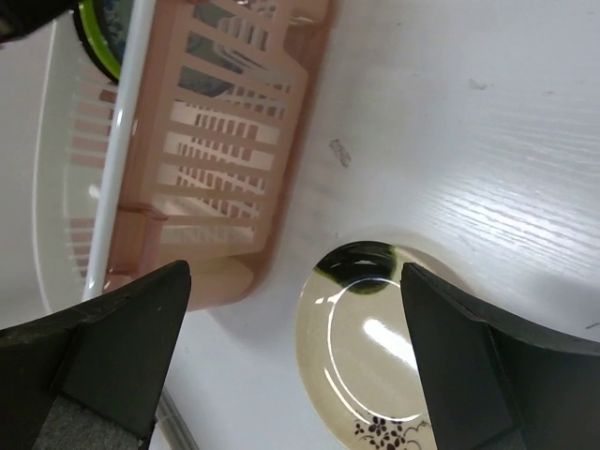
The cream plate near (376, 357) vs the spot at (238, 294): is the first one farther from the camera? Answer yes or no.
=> No.
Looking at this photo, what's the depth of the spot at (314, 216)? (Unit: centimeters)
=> 32.6 cm.
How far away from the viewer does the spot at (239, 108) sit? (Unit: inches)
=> 10.9 in.
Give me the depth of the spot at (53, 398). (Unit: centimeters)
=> 7.1 cm.
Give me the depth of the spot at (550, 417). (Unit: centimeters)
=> 6.0 cm.
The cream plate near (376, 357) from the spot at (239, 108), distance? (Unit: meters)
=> 0.210 m.
